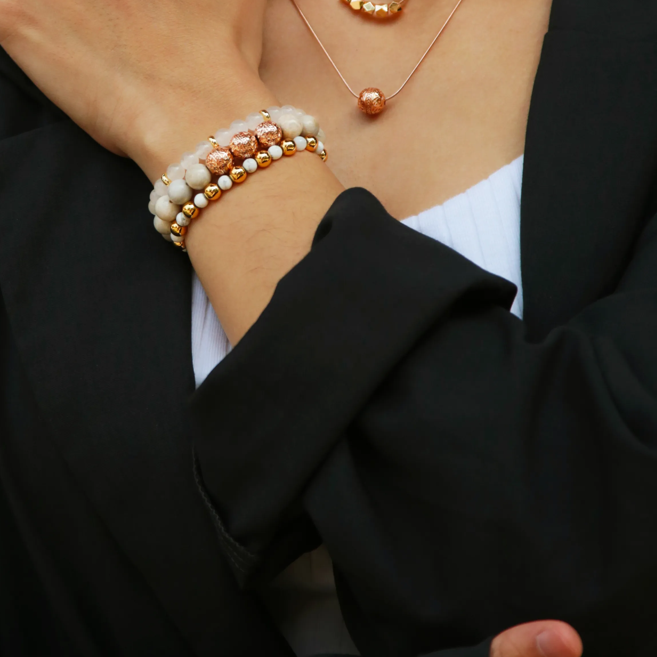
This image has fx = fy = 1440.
(1) Length of the stacked bracelet at pixel column 228, row 165 (longest side)?
Solution: Approx. 6.6 centimetres.
(2) The stacked bracelet at pixel column 228, row 165 — depth?
Solution: Approx. 51.2 centimetres.
